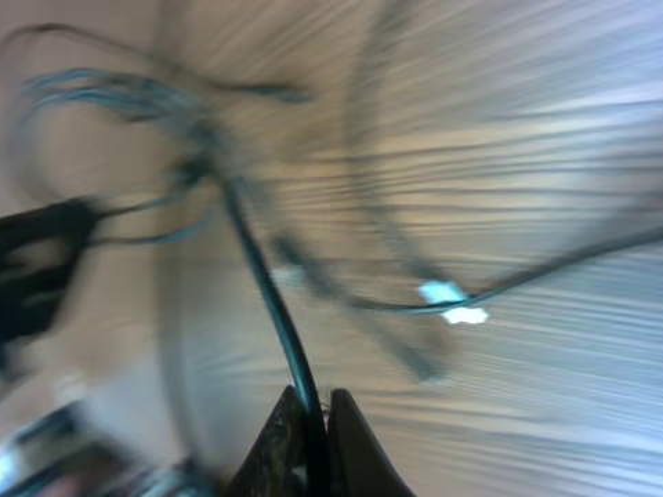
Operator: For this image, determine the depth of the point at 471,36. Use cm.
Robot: About 21.0 centimetres from the camera.
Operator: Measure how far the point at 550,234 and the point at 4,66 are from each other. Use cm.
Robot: ~76.9 centimetres
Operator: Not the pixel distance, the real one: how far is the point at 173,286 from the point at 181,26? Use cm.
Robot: Close to 27.3 centimetres.
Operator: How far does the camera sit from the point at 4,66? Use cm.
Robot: 64.3 centimetres or so.
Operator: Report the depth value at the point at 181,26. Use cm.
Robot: It's about 34.7 centimetres away.
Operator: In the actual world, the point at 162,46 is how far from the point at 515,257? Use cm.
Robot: Roughly 32.6 centimetres in a straight line.
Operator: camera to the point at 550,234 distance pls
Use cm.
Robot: Depth: 21.5 centimetres.
